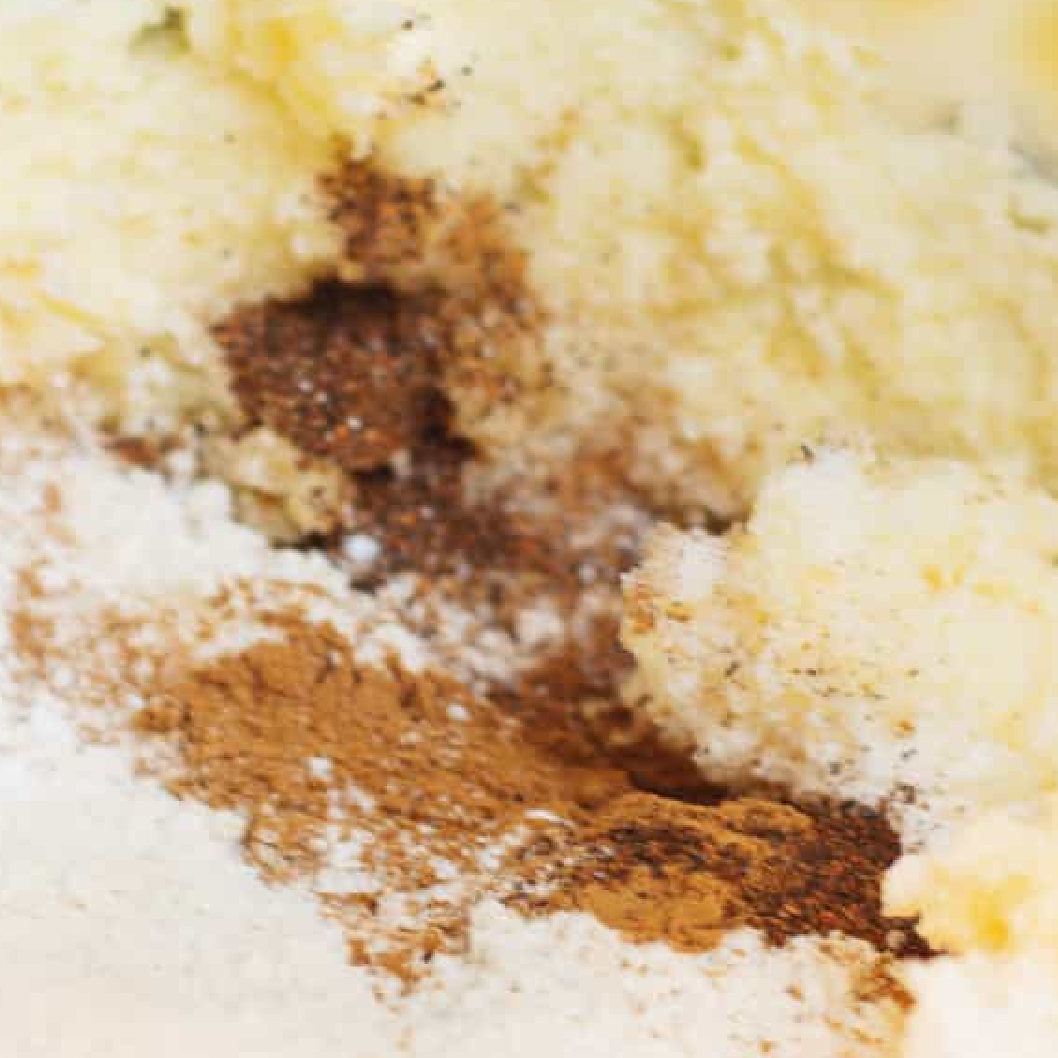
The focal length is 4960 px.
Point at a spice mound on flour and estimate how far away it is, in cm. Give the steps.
Position in the image: (441, 655)
Edge pixels: (221, 337), (886, 988)
Size in the image = √((886 - 221)² + (988 - 337)²) = 931 px
Actual size ≈ 8.0 cm
Distance = focal length · actual size / size in the image = 4960 · 8.0 / 931 = 42.6 cm
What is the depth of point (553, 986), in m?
0.39
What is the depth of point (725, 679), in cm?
41.9
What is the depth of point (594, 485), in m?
0.44
